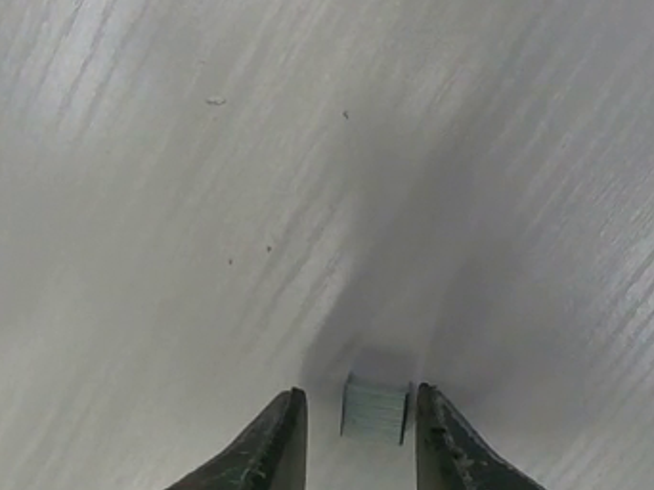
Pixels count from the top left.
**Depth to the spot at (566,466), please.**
Approximately 5.6 inches

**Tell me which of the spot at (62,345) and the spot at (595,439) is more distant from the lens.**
The spot at (62,345)

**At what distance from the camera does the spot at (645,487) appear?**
Approximately 5.5 inches

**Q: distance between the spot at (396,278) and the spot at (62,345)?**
Approximately 2.9 inches

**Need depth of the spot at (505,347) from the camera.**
Approximately 5.5 inches

